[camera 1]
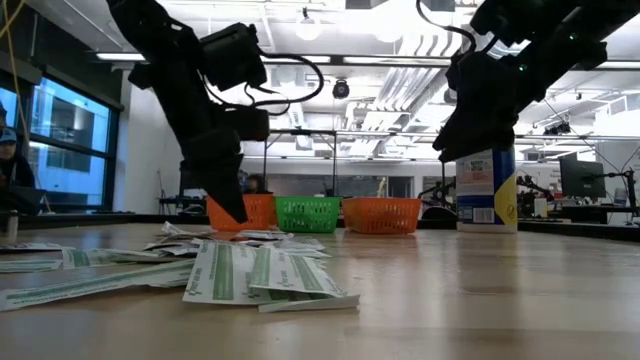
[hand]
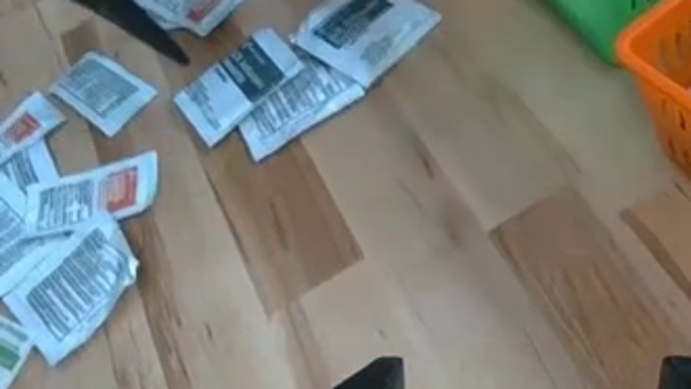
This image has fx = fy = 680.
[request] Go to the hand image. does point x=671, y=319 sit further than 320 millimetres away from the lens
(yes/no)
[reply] no
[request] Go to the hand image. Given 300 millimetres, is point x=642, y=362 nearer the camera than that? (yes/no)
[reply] yes
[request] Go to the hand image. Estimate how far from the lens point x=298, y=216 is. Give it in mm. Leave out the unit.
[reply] 286
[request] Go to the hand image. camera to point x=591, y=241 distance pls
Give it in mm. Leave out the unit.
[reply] 232
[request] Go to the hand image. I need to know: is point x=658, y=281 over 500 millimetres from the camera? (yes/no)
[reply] no
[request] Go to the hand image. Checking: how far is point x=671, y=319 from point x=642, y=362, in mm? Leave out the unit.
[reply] 18
